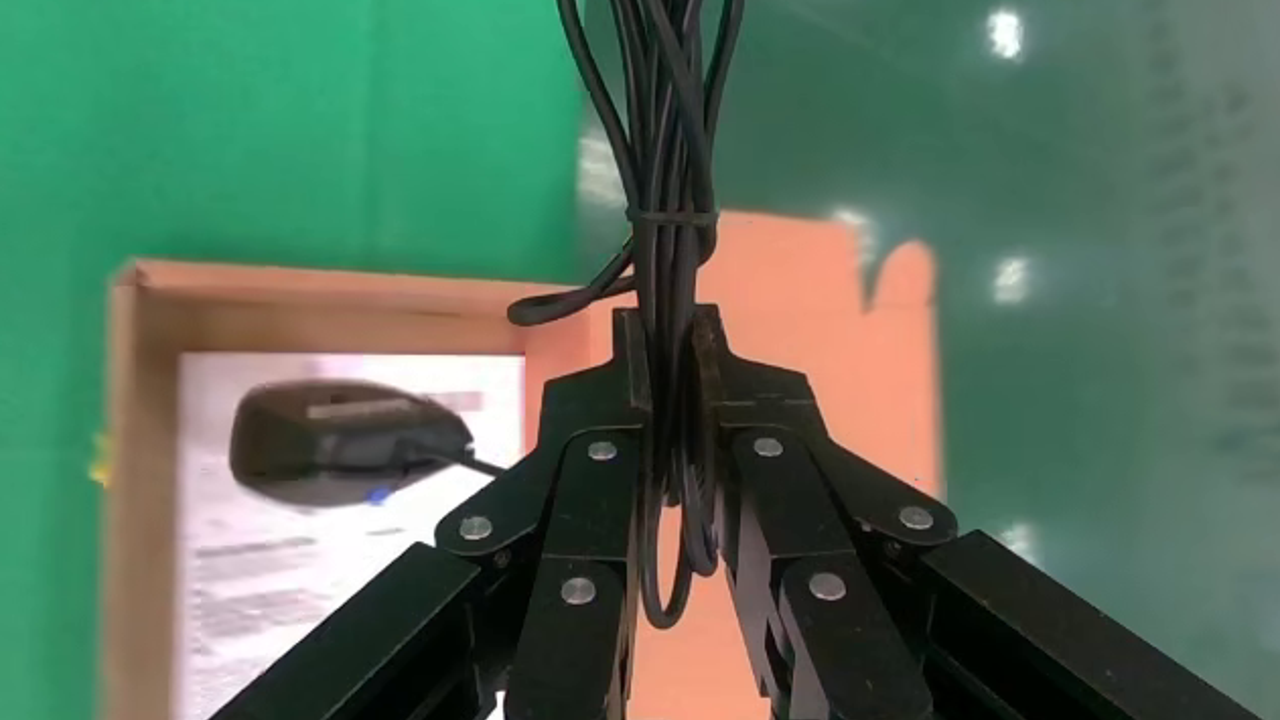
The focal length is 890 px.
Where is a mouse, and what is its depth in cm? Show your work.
Pixel: (345, 437)
Opposite edges: (230, 443), (471, 443)
Apparent size = 471 - 230 = 241 px
Physical size ~ 9.6 cm
Depth = focal length * physical size / apparent size = 890 * 9.6 / 241 = 35.5 cm
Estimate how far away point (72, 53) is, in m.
0.313
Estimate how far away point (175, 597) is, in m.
0.312
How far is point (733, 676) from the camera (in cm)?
38.4
